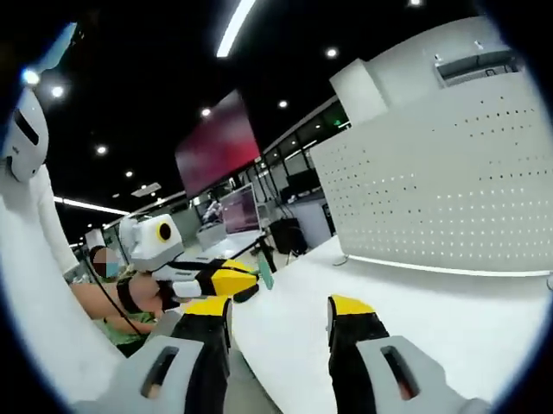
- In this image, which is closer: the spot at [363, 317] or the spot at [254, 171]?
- the spot at [363, 317]
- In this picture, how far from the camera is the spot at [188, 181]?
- 93.8 cm
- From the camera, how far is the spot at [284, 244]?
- 284.9 cm
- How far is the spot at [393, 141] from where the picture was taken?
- 30.6 cm
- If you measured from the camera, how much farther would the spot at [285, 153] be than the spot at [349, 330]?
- 498.1 cm
